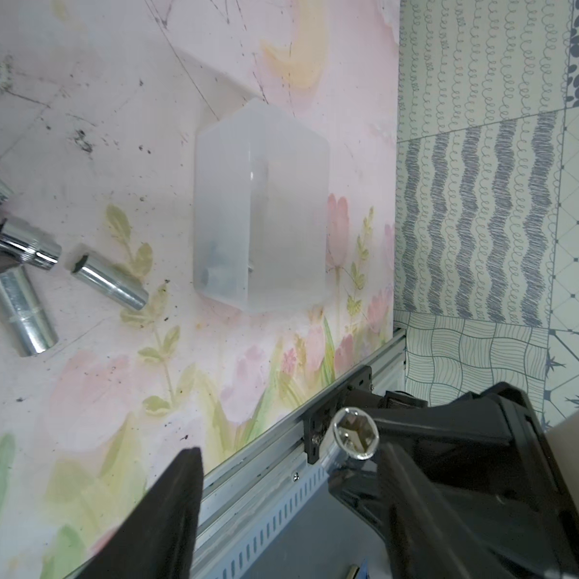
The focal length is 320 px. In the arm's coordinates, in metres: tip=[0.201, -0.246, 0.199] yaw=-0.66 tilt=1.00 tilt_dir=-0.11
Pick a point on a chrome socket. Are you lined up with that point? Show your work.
Chrome socket: pixel (95, 272)
Spot straight below the gripper: (59, 365)
Gap right in the image: about 0.015 m
Gap up in the image: about 0.056 m
Image right, in the arm's axes = (cos(yaw), sin(yaw)) = (cos(-0.66), sin(-0.66)) = (0.790, -0.613)
Image up, in the arm's axes = (-sin(yaw), cos(yaw)) = (0.613, 0.790)
Move = gap right * image right + gap up * image up = 0.015 * (0.790, -0.613) + 0.056 * (0.613, 0.790) = (0.046, 0.035) m
Goal = tip + move = (0.201, -0.246) + (0.046, 0.035) = (0.247, -0.211) m
Distance to move = sqrt(0.046^2 + 0.035^2) = 0.058 m
Lined up (within 0.02 m)? 0.058 >= 0.02, so no
